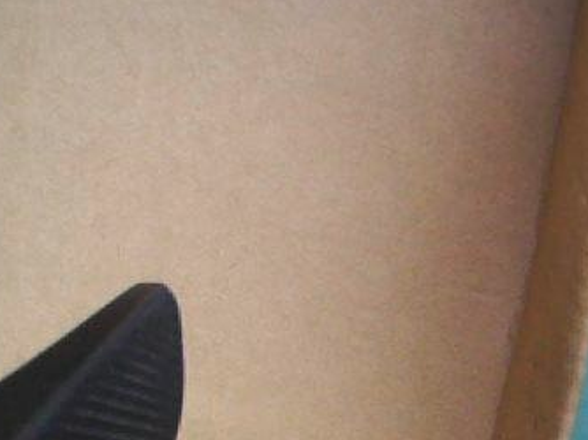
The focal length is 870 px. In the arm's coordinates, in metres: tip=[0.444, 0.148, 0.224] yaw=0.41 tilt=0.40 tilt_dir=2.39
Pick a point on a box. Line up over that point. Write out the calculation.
Box: at (268, 30)
Going straight down, the gripper lands at: (503, 235)
Gap right in the image ≈ -0.072 m
Gap up in the image ≈ 0.058 m
Image right, in the arm's axes = (cos(yaw), sin(yaw)) = (cos(0.41), sin(0.41)) = (0.917, 0.399)
Image up, in the arm's axes = (-sin(yaw), cos(yaw)) = (-0.399, 0.917)
Move = gap right * image right + gap up * image up = -0.072 * (0.917, 0.399) + 0.058 * (-0.399, 0.917) = (-0.089, 0.024) m
Goal = tip + move = (0.444, 0.148) + (-0.089, 0.024) = (0.355, 0.172) m
Distance to move = sqrt((-0.089)^2 + 0.024^2) = 0.092 m
Lined up already (within 0.02 m)? 0.092 >= 0.02, so no
